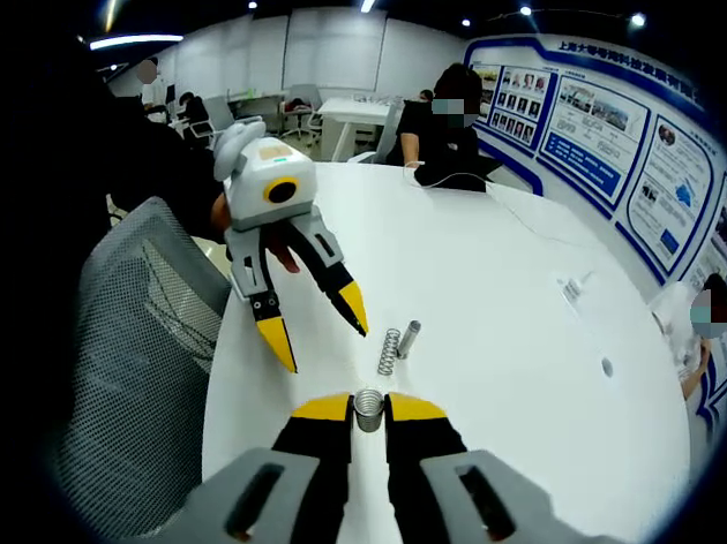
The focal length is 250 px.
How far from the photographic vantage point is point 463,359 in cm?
25.4

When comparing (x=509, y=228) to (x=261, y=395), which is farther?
(x=509, y=228)

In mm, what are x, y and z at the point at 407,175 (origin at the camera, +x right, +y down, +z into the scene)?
(122, -270, 635)

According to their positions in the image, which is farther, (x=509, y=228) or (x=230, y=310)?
(x=509, y=228)

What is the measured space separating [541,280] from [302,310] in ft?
1.400

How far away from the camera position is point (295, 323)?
26.8 cm

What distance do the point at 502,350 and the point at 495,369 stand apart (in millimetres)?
32

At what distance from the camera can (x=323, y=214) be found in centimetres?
43.9

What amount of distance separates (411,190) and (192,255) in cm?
48.8

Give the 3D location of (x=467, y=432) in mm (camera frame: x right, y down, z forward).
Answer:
(104, 161, 189)

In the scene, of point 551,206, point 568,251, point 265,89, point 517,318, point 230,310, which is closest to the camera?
point 230,310

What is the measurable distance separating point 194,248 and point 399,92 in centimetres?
440.6

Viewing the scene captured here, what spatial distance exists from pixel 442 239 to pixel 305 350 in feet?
1.009

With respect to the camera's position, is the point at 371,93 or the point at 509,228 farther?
the point at 371,93

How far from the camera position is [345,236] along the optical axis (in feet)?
1.300

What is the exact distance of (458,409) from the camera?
0.209 m

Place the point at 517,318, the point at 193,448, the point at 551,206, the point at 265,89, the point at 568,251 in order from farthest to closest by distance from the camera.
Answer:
1. the point at 265,89
2. the point at 551,206
3. the point at 568,251
4. the point at 517,318
5. the point at 193,448

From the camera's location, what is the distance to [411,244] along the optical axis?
400 millimetres

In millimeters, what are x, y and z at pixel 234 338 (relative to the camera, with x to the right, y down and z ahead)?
(-147, 74, 242)

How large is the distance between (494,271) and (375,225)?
0.225m

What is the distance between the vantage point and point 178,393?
0.578 ft

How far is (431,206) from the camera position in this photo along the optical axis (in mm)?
512

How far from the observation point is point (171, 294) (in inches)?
8.23
